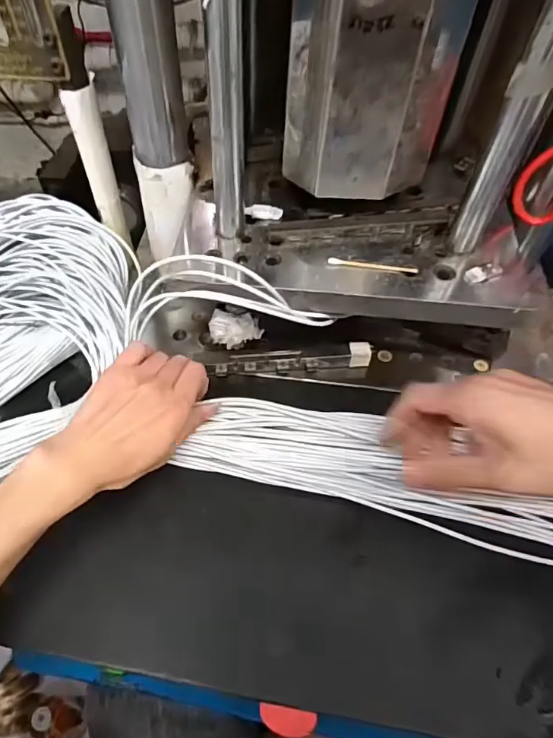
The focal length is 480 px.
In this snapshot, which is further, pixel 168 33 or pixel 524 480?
pixel 168 33

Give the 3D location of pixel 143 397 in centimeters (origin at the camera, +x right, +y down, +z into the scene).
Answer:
(-10.6, 2.2, 36.5)

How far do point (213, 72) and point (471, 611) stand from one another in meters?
0.410

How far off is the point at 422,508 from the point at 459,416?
12.0 centimetres

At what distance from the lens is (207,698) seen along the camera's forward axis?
1.285 feet

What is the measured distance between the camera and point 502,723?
332 mm

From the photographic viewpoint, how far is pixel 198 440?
0.413 meters

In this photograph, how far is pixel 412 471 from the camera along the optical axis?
327 millimetres

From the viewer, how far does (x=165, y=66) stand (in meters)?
0.374

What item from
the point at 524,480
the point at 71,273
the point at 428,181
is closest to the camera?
the point at 524,480

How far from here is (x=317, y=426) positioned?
43.5cm

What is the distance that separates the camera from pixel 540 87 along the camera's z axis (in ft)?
1.023

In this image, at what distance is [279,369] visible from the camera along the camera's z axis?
474mm

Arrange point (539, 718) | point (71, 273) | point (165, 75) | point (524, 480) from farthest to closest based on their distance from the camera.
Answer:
point (71, 273), point (165, 75), point (539, 718), point (524, 480)

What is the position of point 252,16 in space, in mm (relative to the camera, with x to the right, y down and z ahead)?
(-23, -298, 405)

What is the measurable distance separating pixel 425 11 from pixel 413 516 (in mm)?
338

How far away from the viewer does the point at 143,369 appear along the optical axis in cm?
39.0

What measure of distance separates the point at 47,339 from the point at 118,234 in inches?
5.44

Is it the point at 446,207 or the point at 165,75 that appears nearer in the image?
the point at 165,75

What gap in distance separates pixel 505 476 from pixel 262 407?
0.208 metres

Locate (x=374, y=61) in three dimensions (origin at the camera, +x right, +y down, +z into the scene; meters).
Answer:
(0.059, -0.192, 0.309)

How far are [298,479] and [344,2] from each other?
32.8cm

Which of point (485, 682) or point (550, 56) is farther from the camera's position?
point (485, 682)
